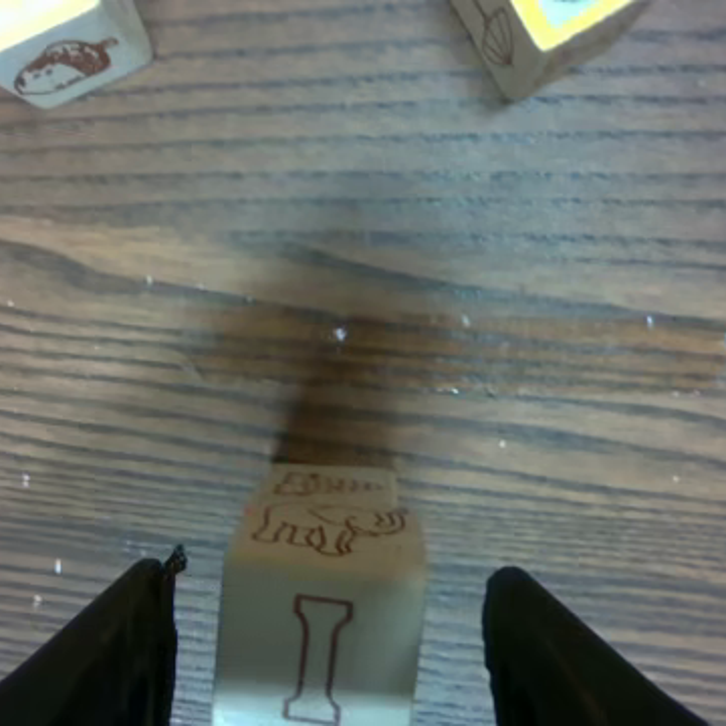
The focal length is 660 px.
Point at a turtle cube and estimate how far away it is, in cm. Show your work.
Location: (323, 567)
Edge pixels: (223, 593), (424, 602)
Span in pixels = sqrt((424 - 223)^2 + (602 - 593)^2) = 201 px
Physical span: about 2.8 cm
Distance = focal length * physical span / span in pixels = 660 * 2.8 / 201 = 9.2 cm
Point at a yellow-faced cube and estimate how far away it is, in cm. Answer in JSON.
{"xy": [539, 37], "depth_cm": 11.6}
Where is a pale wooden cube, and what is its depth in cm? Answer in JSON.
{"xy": [51, 49], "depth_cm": 12.8}
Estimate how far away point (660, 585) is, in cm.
15.5
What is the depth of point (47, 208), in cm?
15.4
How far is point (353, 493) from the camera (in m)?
0.132
